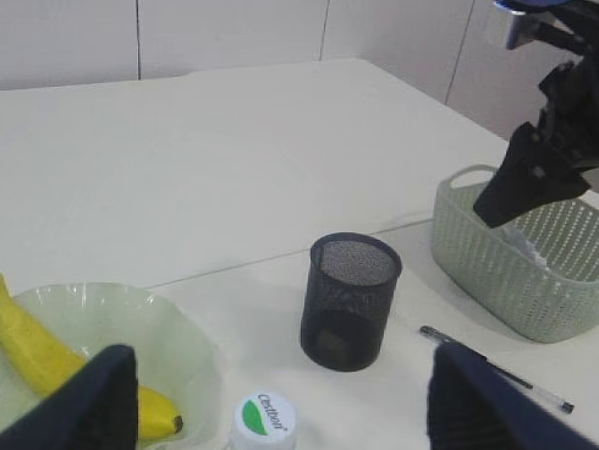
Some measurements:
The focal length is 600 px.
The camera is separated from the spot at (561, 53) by one thousand seven hundred thirteen millimetres.
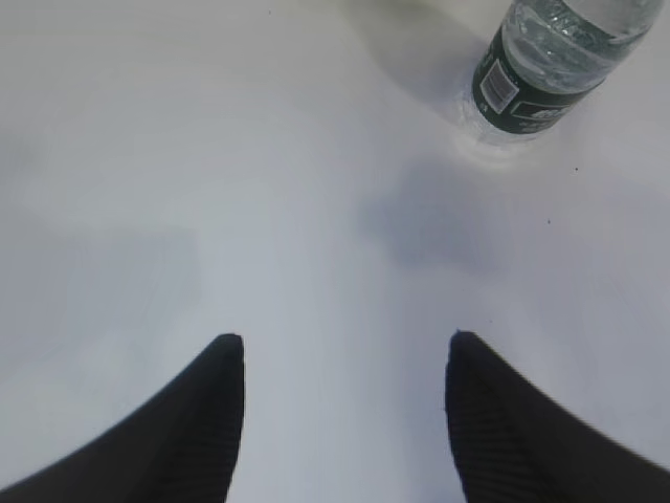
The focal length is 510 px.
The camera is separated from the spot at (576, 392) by three hundred thirteen millimetres.
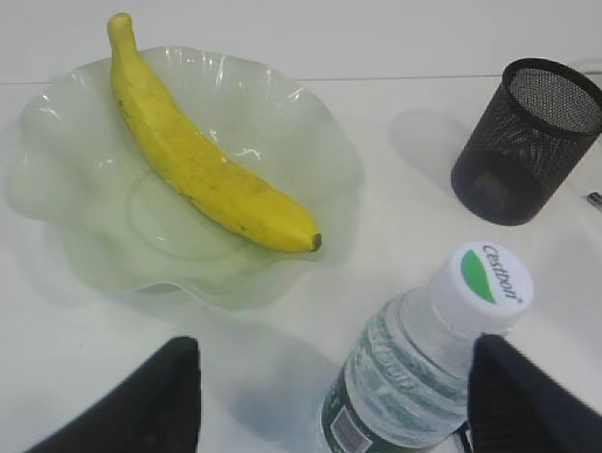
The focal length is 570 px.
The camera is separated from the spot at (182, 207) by four hundred eleven millimetres.
